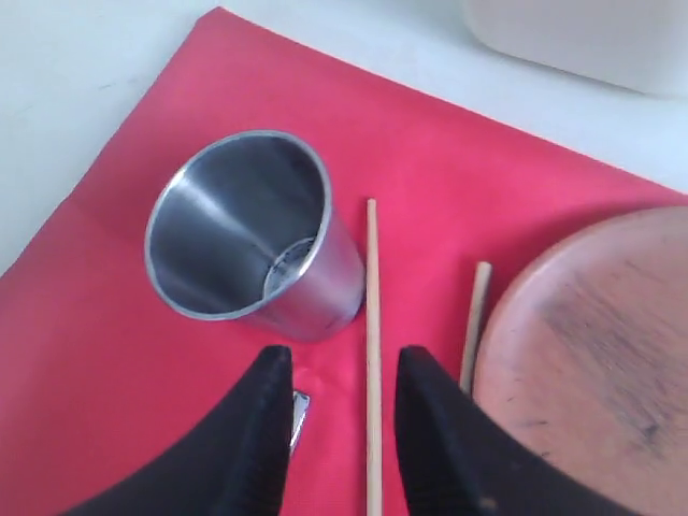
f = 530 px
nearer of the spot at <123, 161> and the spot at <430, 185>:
spot at <430, 185>
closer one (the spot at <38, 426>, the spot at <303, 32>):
spot at <38, 426>
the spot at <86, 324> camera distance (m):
0.302
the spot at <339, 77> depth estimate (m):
0.306
